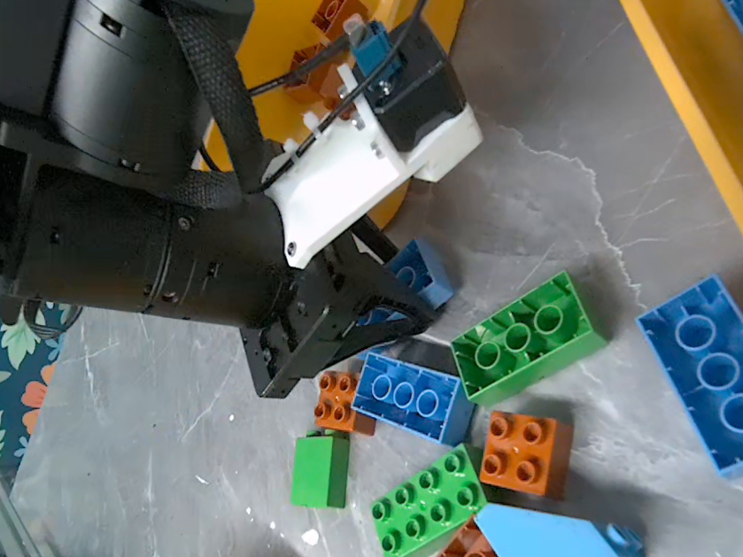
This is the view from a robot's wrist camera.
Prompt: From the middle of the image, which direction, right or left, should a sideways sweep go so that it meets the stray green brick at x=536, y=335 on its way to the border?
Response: right

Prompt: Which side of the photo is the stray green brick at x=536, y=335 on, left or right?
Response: right

